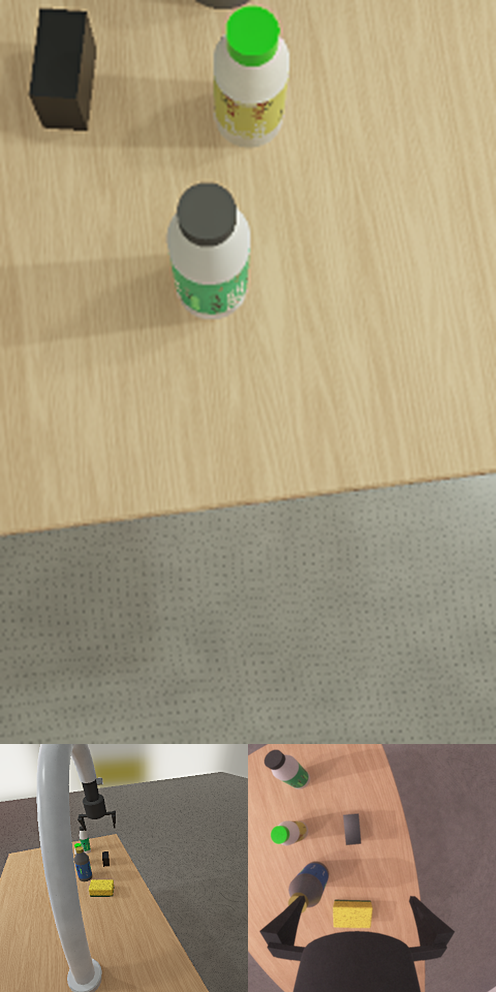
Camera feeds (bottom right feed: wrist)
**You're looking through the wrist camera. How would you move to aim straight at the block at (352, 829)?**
left 1.0 centimetres; up 2.7 centimetres

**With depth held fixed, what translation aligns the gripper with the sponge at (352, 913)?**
left 1.1 centimetres; down 15.9 centimetres

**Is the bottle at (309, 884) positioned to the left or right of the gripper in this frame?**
left

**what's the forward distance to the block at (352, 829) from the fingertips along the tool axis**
around 17.1 centimetres

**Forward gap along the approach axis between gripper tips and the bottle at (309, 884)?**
around 8.4 centimetres

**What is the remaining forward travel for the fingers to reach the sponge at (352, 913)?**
around 14.0 centimetres

